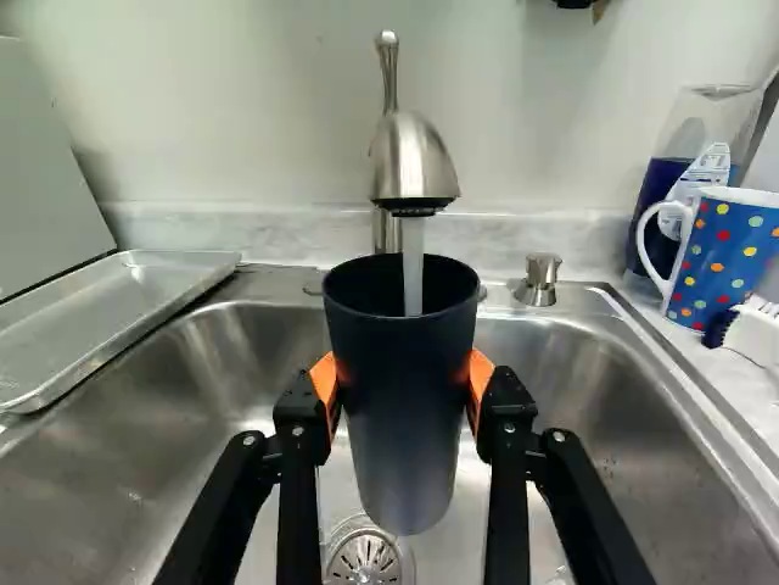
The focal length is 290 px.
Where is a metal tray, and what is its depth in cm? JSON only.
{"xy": [121, 299], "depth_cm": 41.9}
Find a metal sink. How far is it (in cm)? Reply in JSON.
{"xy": [607, 404], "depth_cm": 32.2}
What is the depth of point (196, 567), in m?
0.08
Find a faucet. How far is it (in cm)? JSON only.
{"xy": [413, 159], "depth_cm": 15.1}
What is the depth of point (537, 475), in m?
0.11
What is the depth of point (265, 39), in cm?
37.1
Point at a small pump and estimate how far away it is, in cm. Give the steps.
Location: (538, 280)
Edges: (533, 306), (541, 252)
Span in pixels = sqrt((541 - 533)**2 + (306 - 252)**2) = 55 px
Real span ~ 7.0 cm
Distance = focal length * real span / span in pixels = 290 * 7.0 / 55 = 36.9 cm
